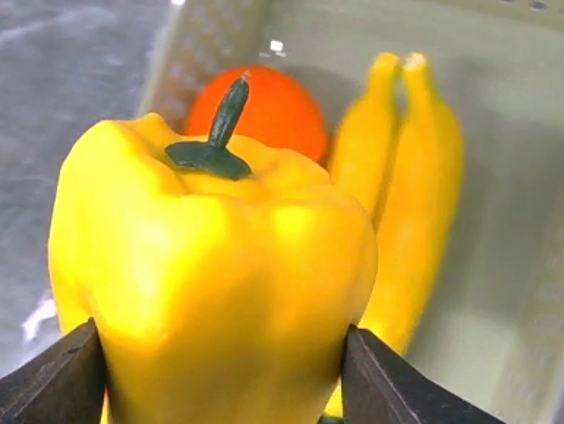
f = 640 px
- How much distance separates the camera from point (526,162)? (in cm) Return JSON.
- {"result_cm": 34.1}
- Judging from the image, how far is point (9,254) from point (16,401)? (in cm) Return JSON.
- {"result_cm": 33.0}
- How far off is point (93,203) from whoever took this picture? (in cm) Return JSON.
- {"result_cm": 13.3}
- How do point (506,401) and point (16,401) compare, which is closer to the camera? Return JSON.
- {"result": "point (16,401)"}
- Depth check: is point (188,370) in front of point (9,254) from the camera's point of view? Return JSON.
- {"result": true}
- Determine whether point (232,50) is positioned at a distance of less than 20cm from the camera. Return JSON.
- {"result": false}
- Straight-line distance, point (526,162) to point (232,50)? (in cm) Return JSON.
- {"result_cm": 16.8}
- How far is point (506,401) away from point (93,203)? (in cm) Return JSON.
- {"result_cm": 25.8}
